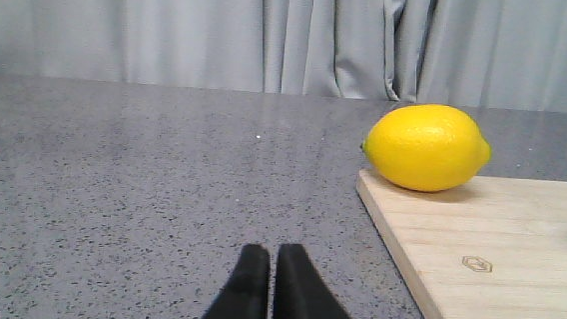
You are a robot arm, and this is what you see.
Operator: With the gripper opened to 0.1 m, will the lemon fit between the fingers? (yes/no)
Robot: Yes
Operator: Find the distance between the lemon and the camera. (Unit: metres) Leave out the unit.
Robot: 0.350
